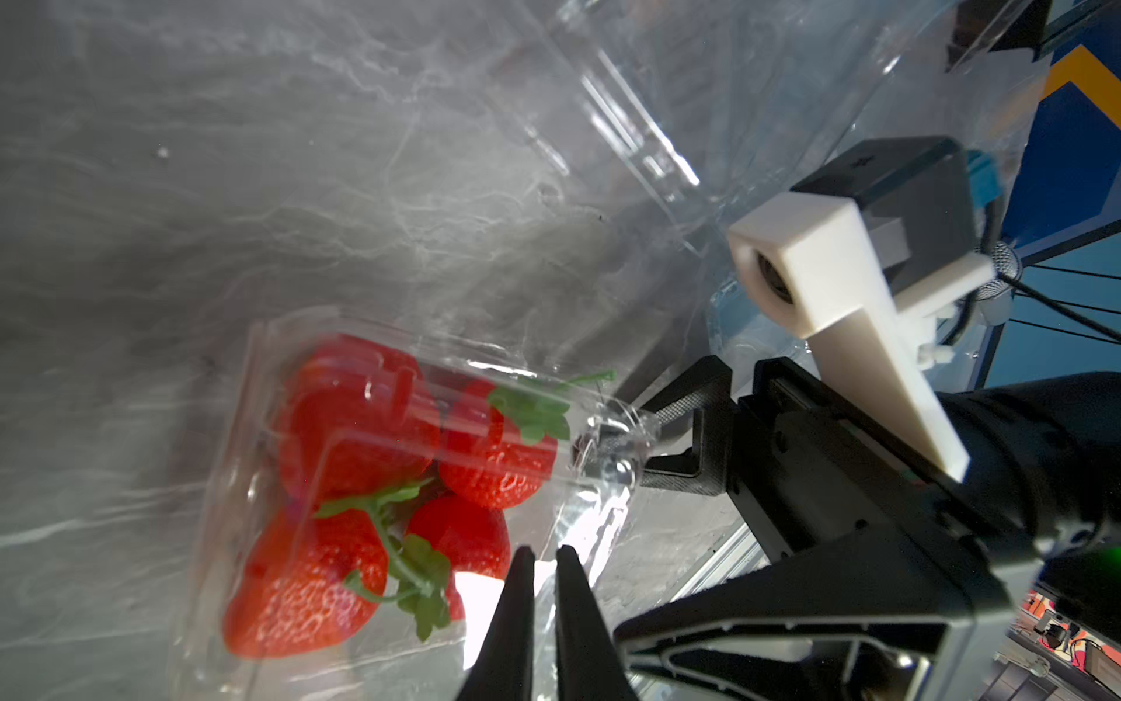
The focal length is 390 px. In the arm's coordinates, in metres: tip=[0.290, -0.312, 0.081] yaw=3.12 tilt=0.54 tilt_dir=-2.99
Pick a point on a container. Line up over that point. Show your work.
Container: pixel (527, 468)
Where the gripper would land: (496, 482)
Error right in the image ≈ 0.011 m
Error up in the image ≈ 0.001 m
Image right, in the arm's axes = (cos(yaw), sin(yaw)) = (cos(3.12), sin(3.12)) = (-1.000, 0.022)
Image up, in the arm's axes = (-sin(yaw), cos(yaw)) = (-0.022, -1.000)
Move = error right × image right + error up × image up = 0.011 × (-1.000, 0.022) + 0.001 × (-0.022, -1.000) = (-0.011, -0.001) m
Target = tip + move = (0.290, -0.312) + (-0.011, -0.001) = (0.279, -0.313) m
Length of the move = √((-0.011)² + (-0.001)²) = 0.011 m
Lined up to begin with (within 0.02 m)? 0.011 < 0.02, so yes
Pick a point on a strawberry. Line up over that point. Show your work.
Strawberry: pixel (298, 609)
Where the gripper would land: (496, 482)
Error right in the image ≈ -0.055 m
Error up in the image ≈ -0.012 m
Image right, in the arm's axes = (cos(yaw), sin(yaw)) = (cos(3.12), sin(3.12)) = (-1.000, 0.022)
Image up, in the arm's axes = (-sin(yaw), cos(yaw)) = (-0.022, -1.000)
Move = error right × image right + error up × image up = -0.055 × (-1.000, 0.022) + (-0.012) × (-0.022, -1.000) = (0.055, 0.011) m
Target = tip + move = (0.290, -0.312) + (0.055, 0.011) = (0.345, -0.301) m
Length of the move = √(0.055² + 0.011²) = 0.056 m
Lined up to begin with (within 0.02 m)? 0.056 ≥ 0.02, so no
